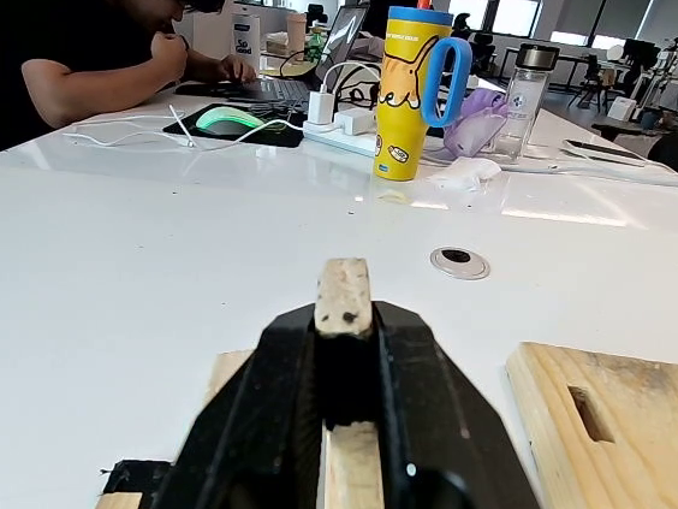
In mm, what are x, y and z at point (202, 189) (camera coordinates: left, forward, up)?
(156, 427, 73)

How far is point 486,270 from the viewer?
0.335 m

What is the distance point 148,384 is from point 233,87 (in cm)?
86.0

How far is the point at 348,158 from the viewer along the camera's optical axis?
57.6cm

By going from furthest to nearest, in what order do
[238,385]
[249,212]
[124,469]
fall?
1. [249,212]
2. [124,469]
3. [238,385]

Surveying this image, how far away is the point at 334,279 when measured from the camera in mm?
91

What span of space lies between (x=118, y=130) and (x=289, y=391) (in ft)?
2.121

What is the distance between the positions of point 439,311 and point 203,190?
0.973 ft

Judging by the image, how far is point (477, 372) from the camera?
8.93 inches

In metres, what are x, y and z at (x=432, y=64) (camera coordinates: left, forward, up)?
(-0.109, 0.446, 0.220)

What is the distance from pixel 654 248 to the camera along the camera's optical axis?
15.87 inches

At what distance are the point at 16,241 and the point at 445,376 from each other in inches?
14.90

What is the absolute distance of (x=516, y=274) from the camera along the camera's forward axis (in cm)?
33.2

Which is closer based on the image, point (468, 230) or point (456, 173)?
point (468, 230)

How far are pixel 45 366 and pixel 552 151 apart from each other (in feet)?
2.636

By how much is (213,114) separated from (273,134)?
0.323 ft

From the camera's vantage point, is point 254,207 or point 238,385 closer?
point 238,385

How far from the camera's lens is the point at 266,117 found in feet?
2.274

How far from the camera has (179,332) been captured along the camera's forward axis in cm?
23.8

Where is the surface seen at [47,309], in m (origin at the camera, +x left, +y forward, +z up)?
(0.196, 0.246, -0.038)

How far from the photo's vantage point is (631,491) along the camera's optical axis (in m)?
0.148

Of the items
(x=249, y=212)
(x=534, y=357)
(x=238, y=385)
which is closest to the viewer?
(x=238, y=385)

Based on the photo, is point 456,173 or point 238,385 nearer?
point 238,385
